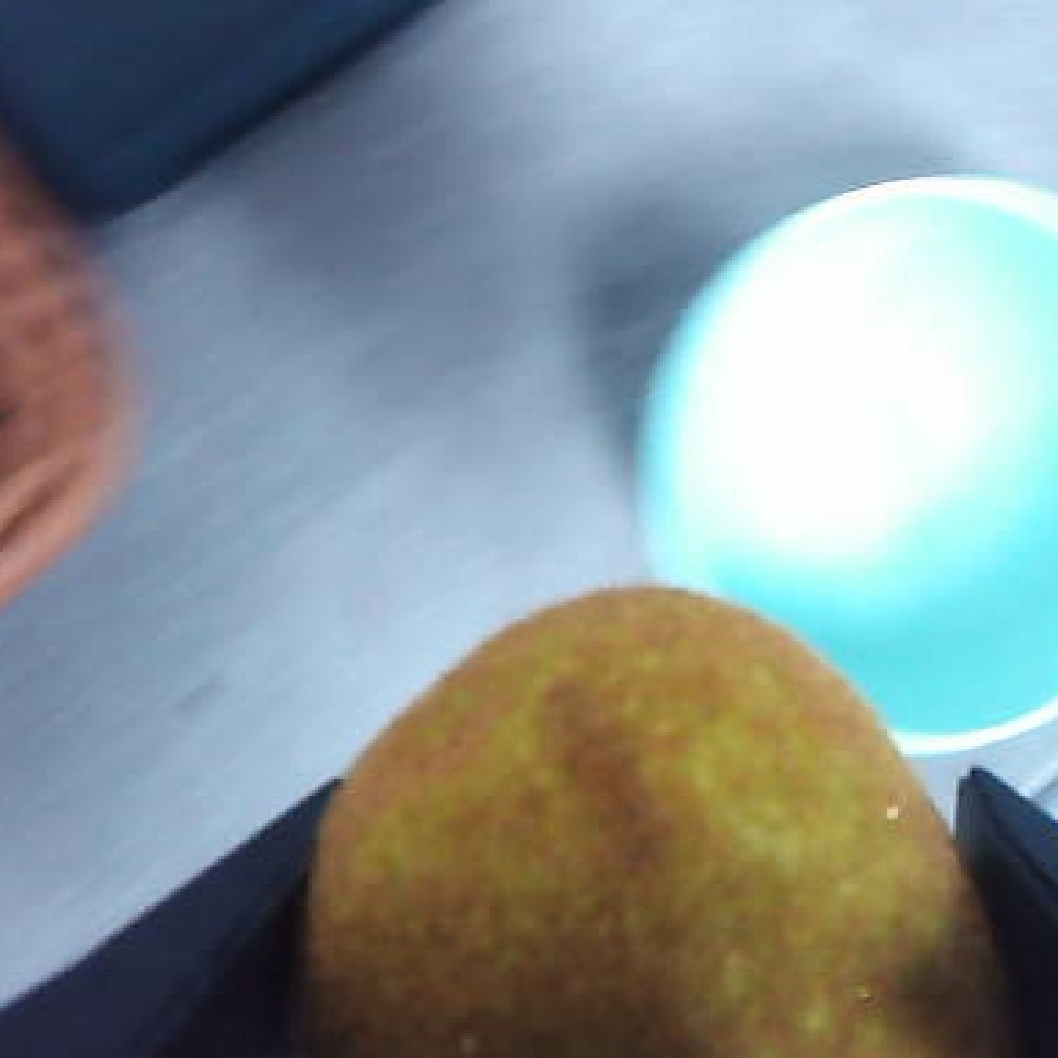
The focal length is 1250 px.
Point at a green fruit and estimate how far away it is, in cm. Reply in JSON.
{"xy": [647, 915], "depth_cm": 8.4}
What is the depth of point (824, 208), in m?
0.27
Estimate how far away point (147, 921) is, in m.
0.09
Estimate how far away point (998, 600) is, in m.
0.30
